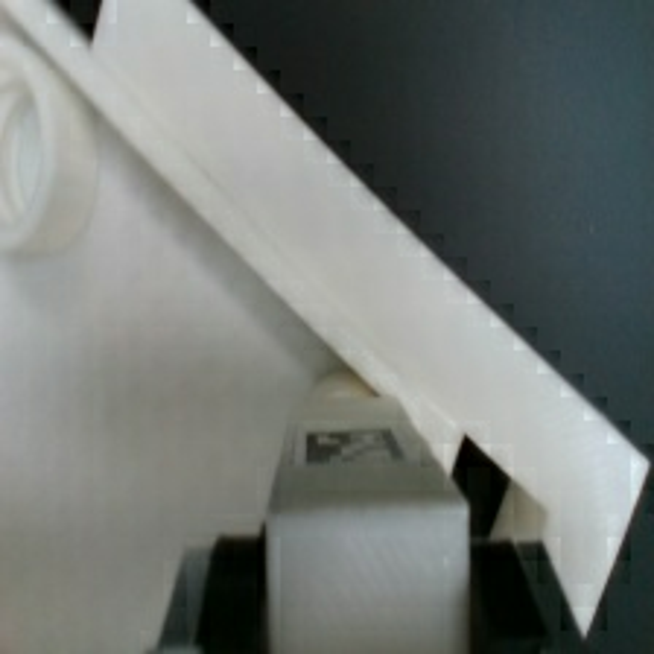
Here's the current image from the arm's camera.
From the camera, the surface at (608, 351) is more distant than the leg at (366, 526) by 8 centimetres.
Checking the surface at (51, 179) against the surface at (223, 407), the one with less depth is the surface at (51, 179).
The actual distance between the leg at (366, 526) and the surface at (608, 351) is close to 12 centimetres.
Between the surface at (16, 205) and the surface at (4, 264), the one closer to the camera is the surface at (16, 205).
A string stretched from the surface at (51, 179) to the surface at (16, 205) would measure 2 centimetres.
